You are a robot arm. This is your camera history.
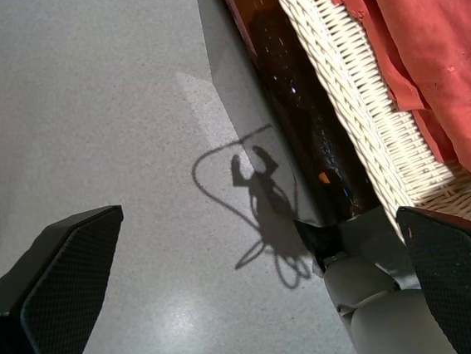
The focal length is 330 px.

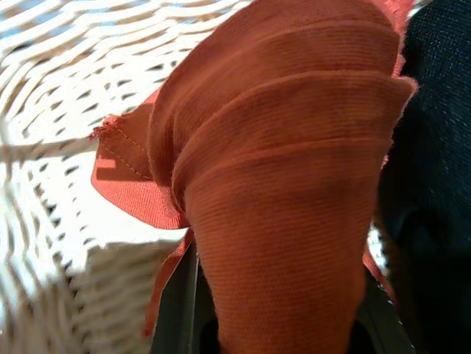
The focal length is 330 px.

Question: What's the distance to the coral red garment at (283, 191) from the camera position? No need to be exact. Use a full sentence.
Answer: From the viewpoint of this photo, the coral red garment at (283, 191) is 6 centimetres away.

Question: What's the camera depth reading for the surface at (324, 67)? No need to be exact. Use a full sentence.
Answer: The distance between the lens and the surface at (324, 67) is 7 centimetres.

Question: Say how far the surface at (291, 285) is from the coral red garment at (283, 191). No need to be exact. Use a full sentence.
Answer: The Euclidean distance from the surface at (291, 285) to the coral red garment at (283, 191) measures 2 centimetres.

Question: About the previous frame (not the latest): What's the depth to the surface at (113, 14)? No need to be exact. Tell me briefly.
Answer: The depth of the surface at (113, 14) is 62 centimetres.

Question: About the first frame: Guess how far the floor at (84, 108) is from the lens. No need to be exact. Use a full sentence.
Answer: In camera coordinates, the floor at (84, 108) has a depth of 63 centimetres.

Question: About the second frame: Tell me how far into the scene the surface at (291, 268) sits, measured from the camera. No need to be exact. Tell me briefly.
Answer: The depth of the surface at (291, 268) is 6 centimetres.

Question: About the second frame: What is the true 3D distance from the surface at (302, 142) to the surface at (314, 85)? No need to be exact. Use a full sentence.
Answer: Measured point to point, the surface at (302, 142) and the surface at (314, 85) are 1 centimetre apart.

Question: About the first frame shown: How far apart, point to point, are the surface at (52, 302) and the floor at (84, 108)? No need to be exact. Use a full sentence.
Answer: The distance separating the surface at (52, 302) and the floor at (84, 108) is roughly 64 centimetres.

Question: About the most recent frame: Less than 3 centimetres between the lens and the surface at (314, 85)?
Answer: no

